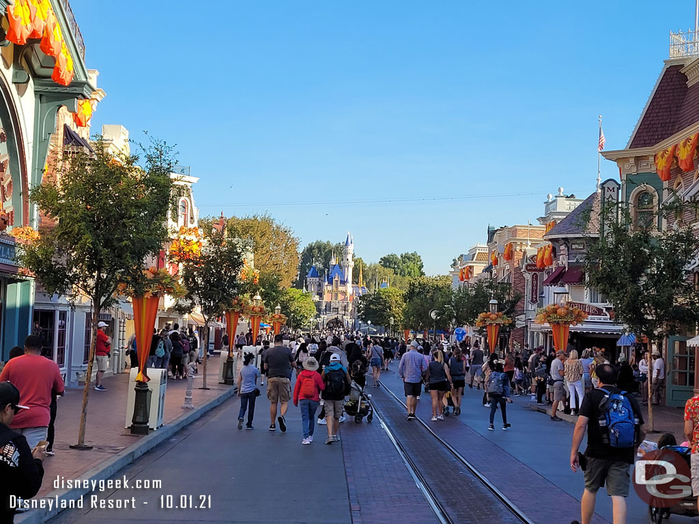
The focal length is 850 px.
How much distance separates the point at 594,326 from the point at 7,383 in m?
34.5

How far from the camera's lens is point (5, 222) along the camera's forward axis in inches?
771

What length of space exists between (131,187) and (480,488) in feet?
22.2

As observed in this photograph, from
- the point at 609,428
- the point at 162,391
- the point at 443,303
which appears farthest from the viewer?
the point at 443,303

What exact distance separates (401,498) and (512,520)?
1446mm

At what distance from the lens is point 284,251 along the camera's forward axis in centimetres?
7475

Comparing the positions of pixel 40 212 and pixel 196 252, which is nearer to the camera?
pixel 40 212

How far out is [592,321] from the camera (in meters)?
37.5

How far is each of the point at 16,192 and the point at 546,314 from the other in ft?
50.3

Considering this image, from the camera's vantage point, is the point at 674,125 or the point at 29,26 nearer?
the point at 29,26

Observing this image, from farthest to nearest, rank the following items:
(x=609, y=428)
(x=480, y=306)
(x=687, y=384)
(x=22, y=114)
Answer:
1. (x=480, y=306)
2. (x=687, y=384)
3. (x=22, y=114)
4. (x=609, y=428)

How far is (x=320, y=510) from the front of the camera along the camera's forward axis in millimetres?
9023

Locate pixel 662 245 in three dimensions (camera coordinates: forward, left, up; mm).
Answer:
(18812, -6894, 368)

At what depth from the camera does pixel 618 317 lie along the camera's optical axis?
61.2 feet

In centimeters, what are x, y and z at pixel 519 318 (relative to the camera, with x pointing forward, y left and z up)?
(5419, -1076, -357)

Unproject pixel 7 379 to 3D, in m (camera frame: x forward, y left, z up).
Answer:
(8.76, 3.50, -1.20)

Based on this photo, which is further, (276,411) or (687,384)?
(687,384)

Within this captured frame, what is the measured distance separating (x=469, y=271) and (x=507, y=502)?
7013 cm

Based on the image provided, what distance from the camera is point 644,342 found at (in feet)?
91.7

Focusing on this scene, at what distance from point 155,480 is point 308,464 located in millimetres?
2467

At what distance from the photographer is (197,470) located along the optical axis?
37.8ft

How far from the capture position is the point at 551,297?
47125mm

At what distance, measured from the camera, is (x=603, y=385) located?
7.90 metres
